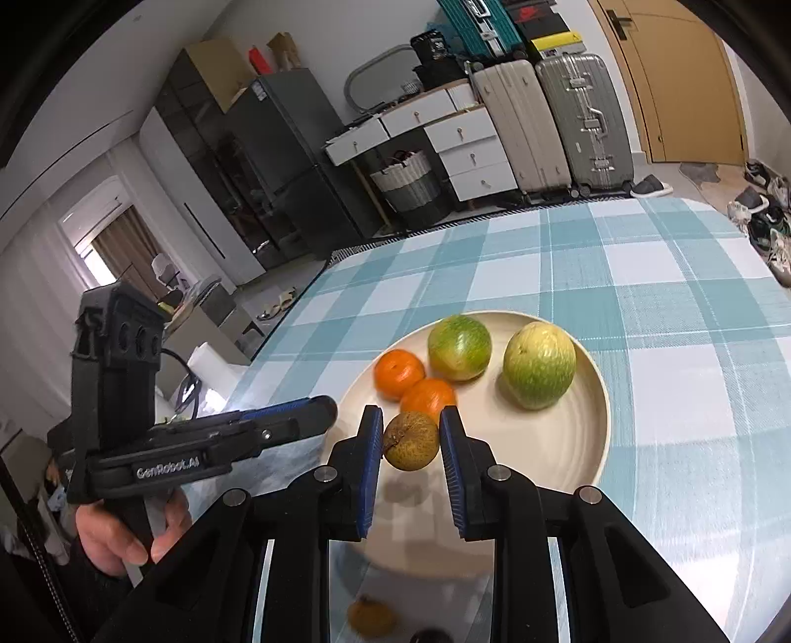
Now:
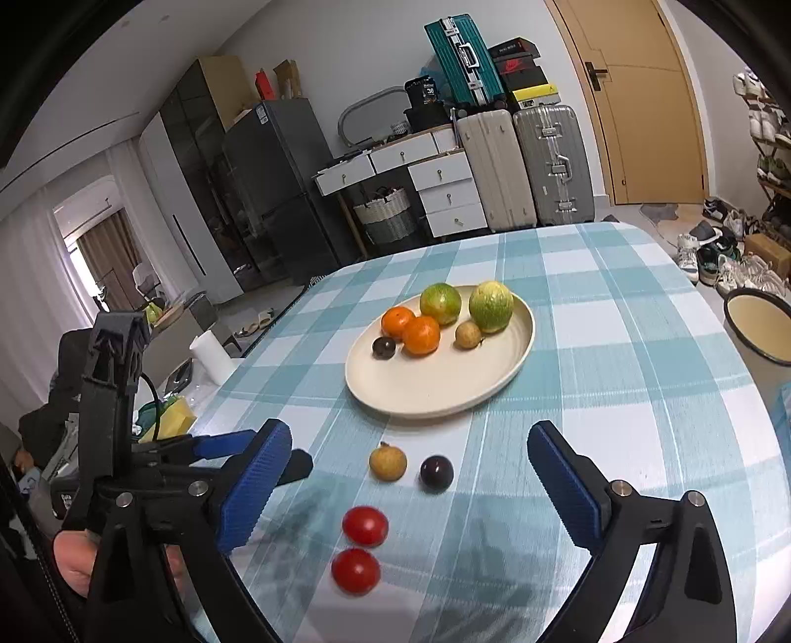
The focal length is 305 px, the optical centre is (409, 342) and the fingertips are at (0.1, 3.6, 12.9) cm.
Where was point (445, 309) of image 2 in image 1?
[465, 366]
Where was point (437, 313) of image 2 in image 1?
[453, 371]
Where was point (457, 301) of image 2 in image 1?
[485, 349]
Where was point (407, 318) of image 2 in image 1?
[409, 371]
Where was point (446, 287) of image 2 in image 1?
[466, 326]
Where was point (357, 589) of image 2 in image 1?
out of view
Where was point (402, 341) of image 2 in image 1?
[401, 410]
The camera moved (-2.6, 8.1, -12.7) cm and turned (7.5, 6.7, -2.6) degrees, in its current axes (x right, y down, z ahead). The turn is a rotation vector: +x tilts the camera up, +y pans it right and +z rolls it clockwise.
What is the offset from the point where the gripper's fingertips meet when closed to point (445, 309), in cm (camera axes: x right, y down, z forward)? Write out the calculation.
Same point in image 1: (465, 366)
Lens distortion: small
With the camera's turn undone = (465, 366) rotated by (-7.5, -6.7, 2.6) degrees = (427, 408)
Shift in y = 408 - 309 = 99 px
Pixels from centre = 408 - 342 = 66 px
Depth = (focal length · move down - pixels from centre · move ahead) / shift = (305 · 8.1 - 66 · (-12.7)) / 99 = (2470.5 - (-838.2)) / 99 = 3308.7 / 99 = 33.4 cm
Right of the camera = (x - centre x) · depth / focal length = (445 - 409) · 33.4 / 305 = 3.9 cm
Down from the camera = (y - centre y) · depth / focal length = (309 - 342) · 33.4 / 305 = -3.6 cm
Offset = (right, down, depth) - fingertips = (3.9, -3.6, 33.4) - (0.1, 3.6, 12.9) = (3.8, -7.2, 20.5) cm
Would closing now pinch that exact spot? no
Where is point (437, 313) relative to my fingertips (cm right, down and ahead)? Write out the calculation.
Same point in image 1: (453, 371)
Lens distortion: small
With the camera's turn undone = (453, 371) rotated by (-7.5, -6.7, 2.6) degrees = (415, 413)
Shift in y = 413 - 313 = 100 px
Pixels from centre = 413 - 342 = 71 px
Depth = (focal length · move down - pixels from centre · move ahead) / shift = (305 · 8.1 - 71 · (-12.7)) / 100 = (2470.5 - (-901.7)) / 100 = 3372.2 / 100 = 33.7 cm
Right of the camera = (x - centre x) · depth / focal length = (437 - 409) · 33.7 / 305 = 3.1 cm
Down from the camera = (y - centre y) · depth / focal length = (313 - 342) · 33.7 / 305 = -3.2 cm
Offset = (right, down, depth) - fingertips = (3.1, -3.2, 33.7) - (0.1, 3.6, 12.9) = (3.0, -6.8, 20.8) cm
Would closing now pinch that exact spot? no
